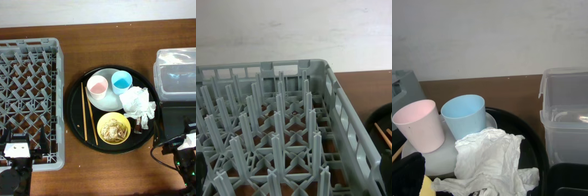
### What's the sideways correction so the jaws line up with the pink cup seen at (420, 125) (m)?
left by 0.150 metres

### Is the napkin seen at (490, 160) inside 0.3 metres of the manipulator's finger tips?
yes

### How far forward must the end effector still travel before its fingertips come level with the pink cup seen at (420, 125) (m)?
0.179 metres

